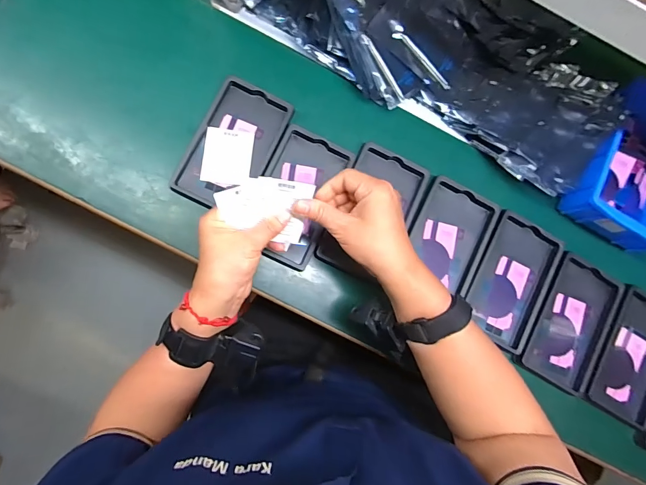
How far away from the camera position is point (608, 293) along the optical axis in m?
0.522

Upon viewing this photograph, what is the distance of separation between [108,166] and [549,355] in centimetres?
59.1

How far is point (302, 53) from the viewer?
0.463 meters

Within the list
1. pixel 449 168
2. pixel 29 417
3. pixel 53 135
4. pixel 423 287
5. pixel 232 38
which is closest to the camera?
pixel 423 287

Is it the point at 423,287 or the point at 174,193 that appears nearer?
the point at 423,287

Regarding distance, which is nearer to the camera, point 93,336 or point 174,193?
point 174,193

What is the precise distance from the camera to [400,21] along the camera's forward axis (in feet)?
1.512

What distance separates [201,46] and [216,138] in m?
0.121

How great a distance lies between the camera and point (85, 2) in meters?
0.423

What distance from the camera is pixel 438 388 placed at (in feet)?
1.279

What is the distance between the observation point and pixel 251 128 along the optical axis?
45.3cm

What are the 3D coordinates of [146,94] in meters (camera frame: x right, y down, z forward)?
(-0.213, -0.178, 0.426)

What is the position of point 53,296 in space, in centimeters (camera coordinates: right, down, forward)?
(-80.1, 15.9, 105.1)

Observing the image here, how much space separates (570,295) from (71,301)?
122.2 cm

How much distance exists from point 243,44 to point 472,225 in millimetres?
374

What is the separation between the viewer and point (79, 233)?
1067 mm

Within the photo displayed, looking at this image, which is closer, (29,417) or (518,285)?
(518,285)

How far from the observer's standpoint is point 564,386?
0.496 m

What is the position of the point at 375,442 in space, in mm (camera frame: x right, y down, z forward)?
(40, 159, 308)

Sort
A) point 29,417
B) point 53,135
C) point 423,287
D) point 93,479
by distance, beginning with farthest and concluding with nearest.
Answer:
point 29,417, point 53,135, point 423,287, point 93,479

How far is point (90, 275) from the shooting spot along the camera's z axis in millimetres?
1095

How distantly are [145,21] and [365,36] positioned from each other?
0.898 ft

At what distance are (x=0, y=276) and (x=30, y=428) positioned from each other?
0.429 m
